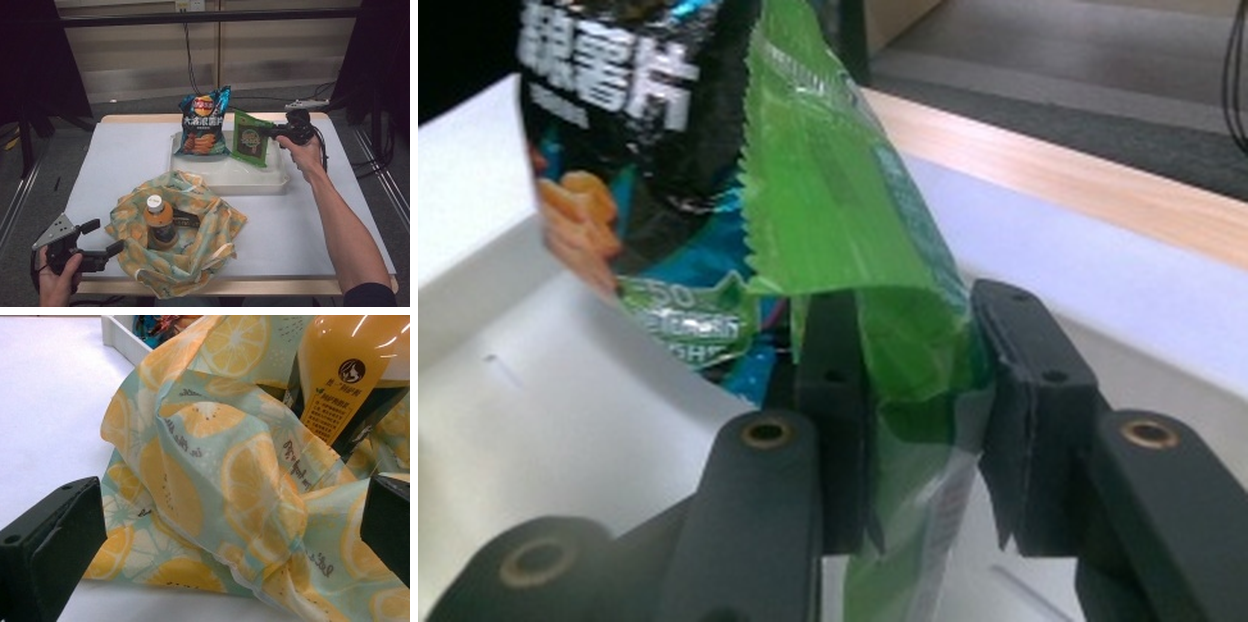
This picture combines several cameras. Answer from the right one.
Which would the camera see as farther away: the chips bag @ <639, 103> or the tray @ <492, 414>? the tray
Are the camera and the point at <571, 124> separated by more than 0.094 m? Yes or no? yes
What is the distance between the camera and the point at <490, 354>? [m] 0.301 m
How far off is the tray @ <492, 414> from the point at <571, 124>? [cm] 14.1 cm
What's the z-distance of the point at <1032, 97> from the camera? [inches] 61.1 in
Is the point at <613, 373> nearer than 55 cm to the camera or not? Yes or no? yes
